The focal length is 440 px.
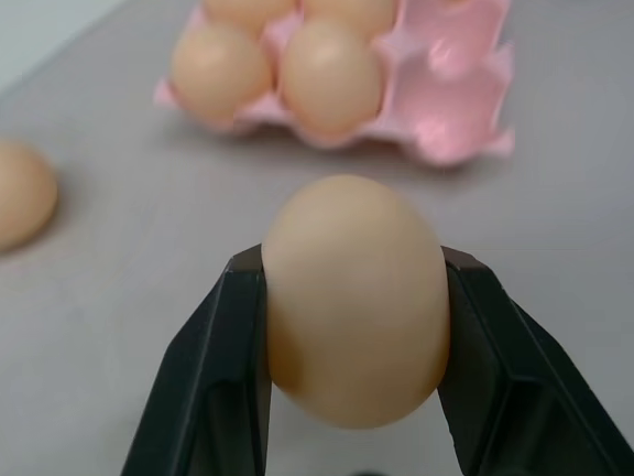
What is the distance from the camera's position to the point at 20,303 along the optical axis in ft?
0.505

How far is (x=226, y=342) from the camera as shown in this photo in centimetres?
6.5

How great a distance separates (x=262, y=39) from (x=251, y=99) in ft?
0.105

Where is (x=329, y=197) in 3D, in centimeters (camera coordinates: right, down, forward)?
(0.2, -0.7, 8.2)

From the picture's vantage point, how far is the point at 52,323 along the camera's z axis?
0.493ft

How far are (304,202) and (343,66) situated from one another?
0.098 meters

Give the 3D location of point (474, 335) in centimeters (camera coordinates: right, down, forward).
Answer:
(2.5, 1.6, 7.0)

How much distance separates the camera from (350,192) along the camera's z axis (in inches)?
3.25

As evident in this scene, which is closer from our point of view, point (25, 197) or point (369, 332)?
point (369, 332)

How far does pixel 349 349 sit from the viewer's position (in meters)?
0.075

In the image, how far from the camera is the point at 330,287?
7.5cm

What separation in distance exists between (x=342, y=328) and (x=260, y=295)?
0.015 metres

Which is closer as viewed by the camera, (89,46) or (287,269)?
(287,269)

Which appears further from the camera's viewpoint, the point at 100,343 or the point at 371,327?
the point at 100,343

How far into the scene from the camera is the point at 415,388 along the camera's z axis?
78 mm

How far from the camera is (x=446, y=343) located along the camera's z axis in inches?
3.10

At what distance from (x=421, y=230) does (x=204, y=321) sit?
0.139ft

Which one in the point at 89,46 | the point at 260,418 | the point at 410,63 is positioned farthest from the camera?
the point at 89,46

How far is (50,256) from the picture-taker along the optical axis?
0.164 metres

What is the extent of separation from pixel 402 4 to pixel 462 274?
0.158m

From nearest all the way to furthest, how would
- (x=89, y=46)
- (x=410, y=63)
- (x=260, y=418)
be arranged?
(x=260, y=418) → (x=410, y=63) → (x=89, y=46)

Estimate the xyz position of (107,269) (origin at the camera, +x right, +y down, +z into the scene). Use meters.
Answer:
(-0.079, 0.012, 0.161)

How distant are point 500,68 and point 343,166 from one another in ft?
0.236
